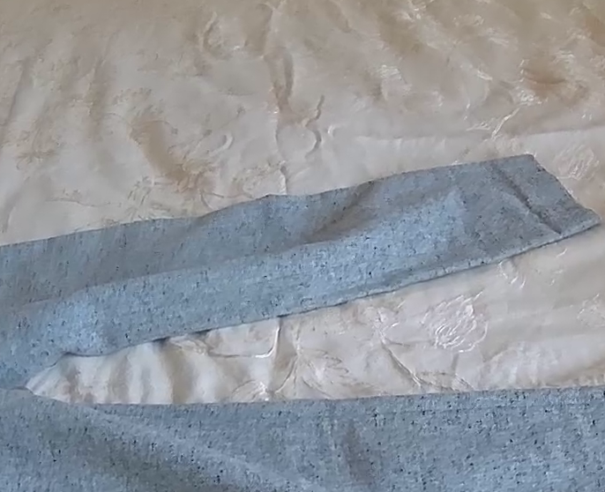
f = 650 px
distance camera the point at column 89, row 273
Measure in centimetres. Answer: 58.0 cm
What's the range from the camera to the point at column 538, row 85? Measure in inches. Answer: 32.3 in
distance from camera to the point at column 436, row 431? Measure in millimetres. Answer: 415 mm
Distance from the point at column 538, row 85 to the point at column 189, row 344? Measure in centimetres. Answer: 59.1 cm
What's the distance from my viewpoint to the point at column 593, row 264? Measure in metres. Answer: 0.548 m
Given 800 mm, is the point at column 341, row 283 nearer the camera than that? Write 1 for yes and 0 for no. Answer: 1
